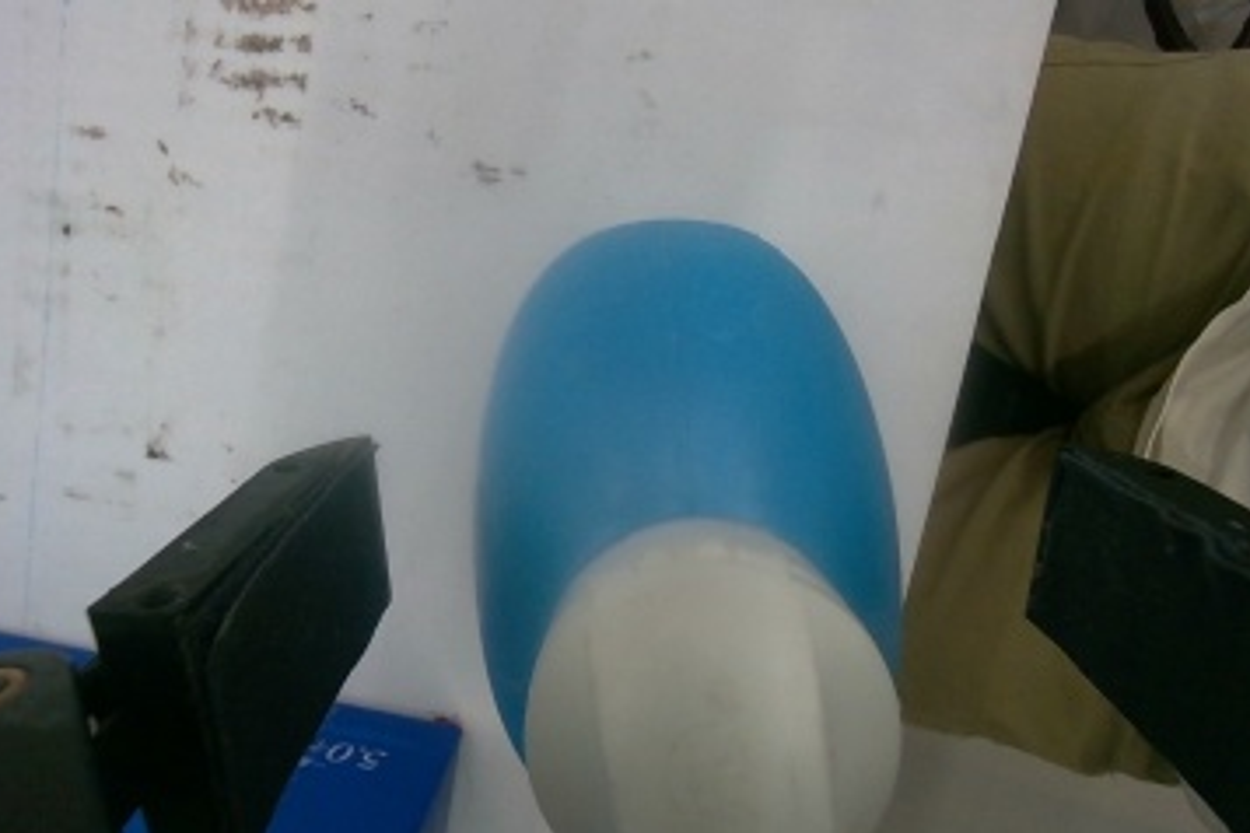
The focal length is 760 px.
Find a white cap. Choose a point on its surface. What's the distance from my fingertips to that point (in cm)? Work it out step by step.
Where the fingertips would meet: pixel (696, 471), depth ≈ 11.4 cm
White cap: pixel (716, 701), depth ≈ 5.9 cm
Forward = object depth − fingertip depth = 5.9 − 11.4 = -5.5 cm
Right of the fingertips ≈ -0.3 cm
Down from the fingertips ≈ 1.4 cm
Total distance = √(forward² + right² + down²) = √((-5.5)² + (-0.3)² + 1.4²) = 5.7 cm
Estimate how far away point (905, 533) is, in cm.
25.6
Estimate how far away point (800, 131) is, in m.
0.238
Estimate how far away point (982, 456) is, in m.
0.430
